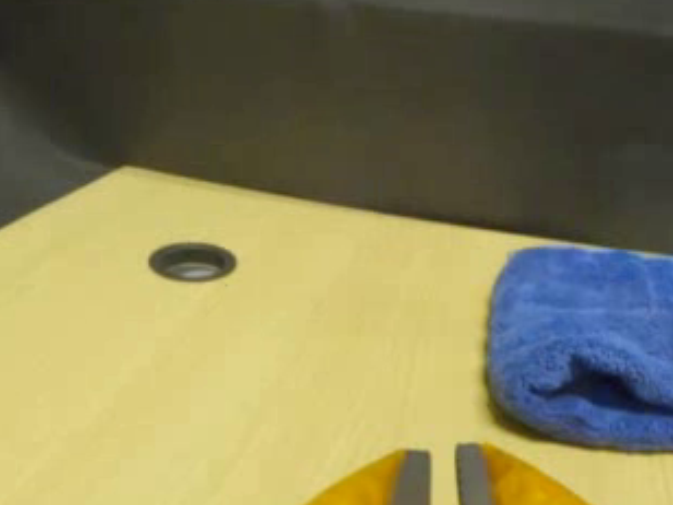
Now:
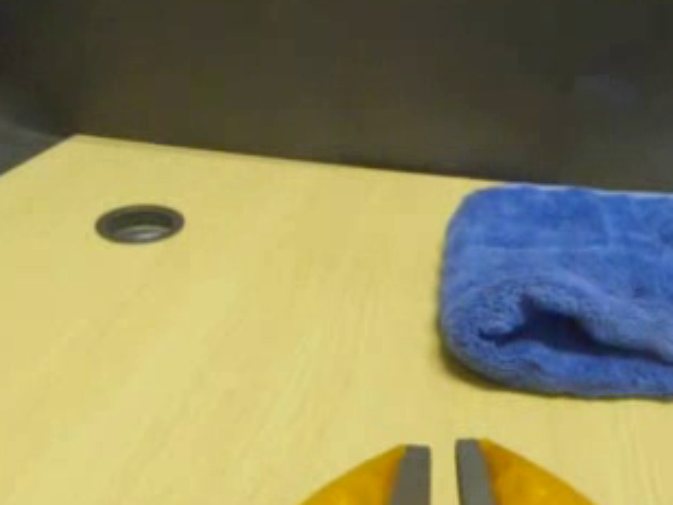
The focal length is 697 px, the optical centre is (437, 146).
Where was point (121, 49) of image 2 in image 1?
[179, 85]
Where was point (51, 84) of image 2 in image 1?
[107, 116]
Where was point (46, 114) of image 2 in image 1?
[101, 146]
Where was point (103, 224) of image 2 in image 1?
[156, 259]
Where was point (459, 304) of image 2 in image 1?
[511, 361]
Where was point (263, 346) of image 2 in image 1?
[317, 390]
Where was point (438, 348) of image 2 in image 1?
[486, 400]
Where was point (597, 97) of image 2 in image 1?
[643, 158]
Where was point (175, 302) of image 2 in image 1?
[228, 342]
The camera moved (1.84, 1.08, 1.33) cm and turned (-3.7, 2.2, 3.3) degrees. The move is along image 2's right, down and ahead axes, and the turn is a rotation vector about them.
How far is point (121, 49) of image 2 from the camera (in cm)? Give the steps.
Same point in image 1: (179, 85)
Lens distortion: too large to triangulate
Estimated depth ≈ 52.3 cm
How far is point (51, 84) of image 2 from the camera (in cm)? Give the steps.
Same point in image 1: (107, 116)
Lens distortion: too large to triangulate
Estimated depth ≈ 53.6 cm
